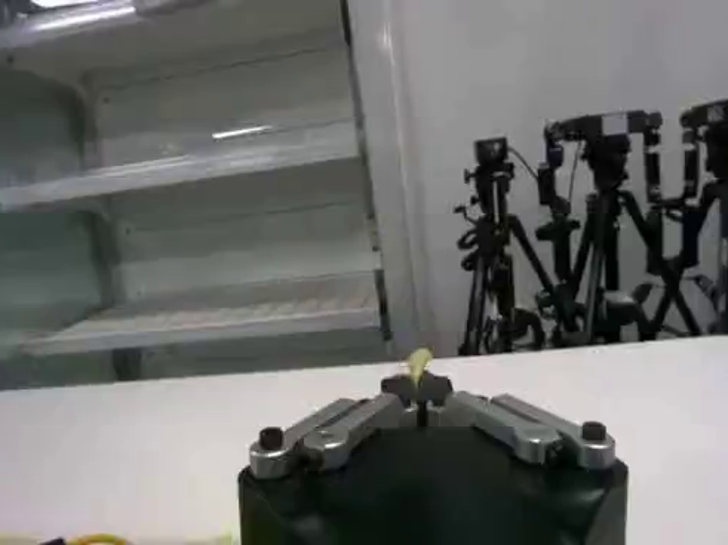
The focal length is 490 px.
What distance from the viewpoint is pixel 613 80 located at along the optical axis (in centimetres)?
140.1

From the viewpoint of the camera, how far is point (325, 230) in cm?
140.5

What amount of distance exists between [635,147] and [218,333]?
1.212m

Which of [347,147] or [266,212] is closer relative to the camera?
[347,147]

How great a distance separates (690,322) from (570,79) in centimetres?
78.8

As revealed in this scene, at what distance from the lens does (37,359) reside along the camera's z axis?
1.298 metres

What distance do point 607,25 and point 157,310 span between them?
1523 millimetres

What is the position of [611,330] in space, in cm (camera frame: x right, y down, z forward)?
(58.5, 13.8, 109.3)

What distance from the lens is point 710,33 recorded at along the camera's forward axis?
4.373ft

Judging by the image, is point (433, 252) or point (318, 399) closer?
point (318, 399)

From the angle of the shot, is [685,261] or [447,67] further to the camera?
[447,67]

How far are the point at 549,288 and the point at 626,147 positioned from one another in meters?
0.358

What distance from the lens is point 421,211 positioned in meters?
1.548

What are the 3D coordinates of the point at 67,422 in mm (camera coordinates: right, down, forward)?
(-339, 173, 575)

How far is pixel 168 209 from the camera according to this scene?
4.877 feet

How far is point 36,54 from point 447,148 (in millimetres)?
1102

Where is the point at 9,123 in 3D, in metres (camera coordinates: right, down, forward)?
(-0.902, -0.379, 1.303)

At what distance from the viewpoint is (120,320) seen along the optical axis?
132.2cm

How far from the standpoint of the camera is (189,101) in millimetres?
1439

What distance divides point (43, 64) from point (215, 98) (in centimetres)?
41.9

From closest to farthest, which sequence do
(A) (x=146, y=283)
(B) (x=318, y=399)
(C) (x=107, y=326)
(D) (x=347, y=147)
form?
(B) (x=318, y=399), (D) (x=347, y=147), (C) (x=107, y=326), (A) (x=146, y=283)

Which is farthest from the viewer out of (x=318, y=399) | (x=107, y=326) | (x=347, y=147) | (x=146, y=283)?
(x=146, y=283)

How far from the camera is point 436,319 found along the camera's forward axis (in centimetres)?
160.4
